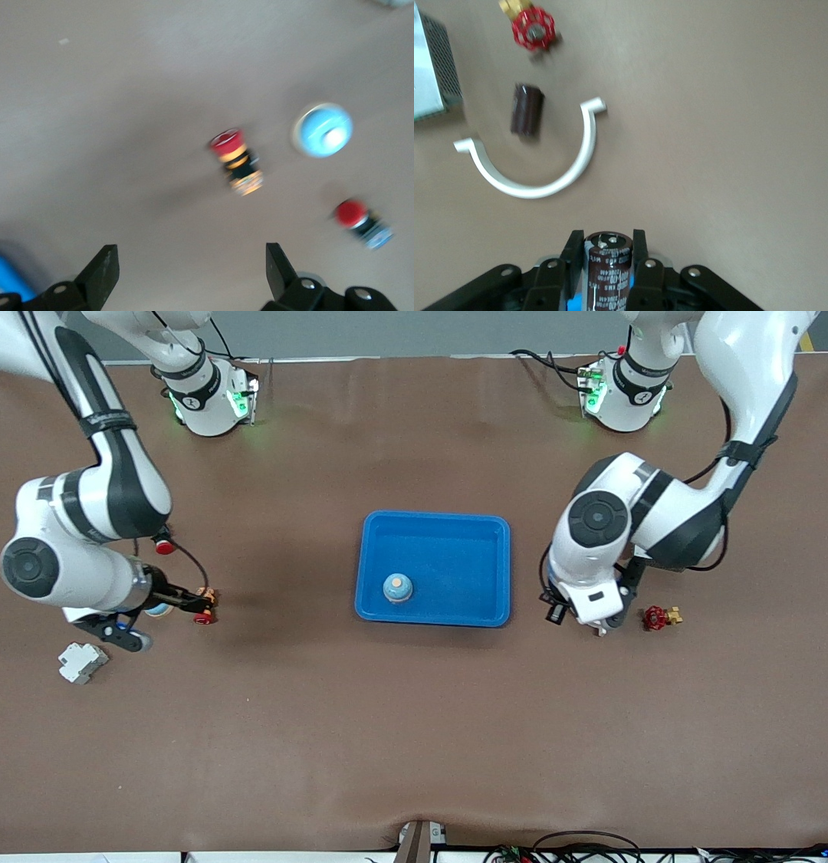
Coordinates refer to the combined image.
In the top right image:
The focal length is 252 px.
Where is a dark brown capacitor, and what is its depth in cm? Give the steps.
Location: (606, 271)
Edges: (585, 270), (630, 272)
Apparent span = √((630 − 585)² + (272 − 270)²) = 45 px
Actual span ≈ 2.6 cm
Distance from the camera = focal length × actual span ÷ apparent span = 252 × 2.6 ÷ 45 = 14.6 cm
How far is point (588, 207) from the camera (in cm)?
32.2
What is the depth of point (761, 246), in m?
0.300
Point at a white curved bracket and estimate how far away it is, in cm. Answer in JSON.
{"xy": [534, 192], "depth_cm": 30.8}
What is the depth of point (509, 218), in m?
0.335
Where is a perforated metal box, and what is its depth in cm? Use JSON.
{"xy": [430, 71], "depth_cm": 30.1}
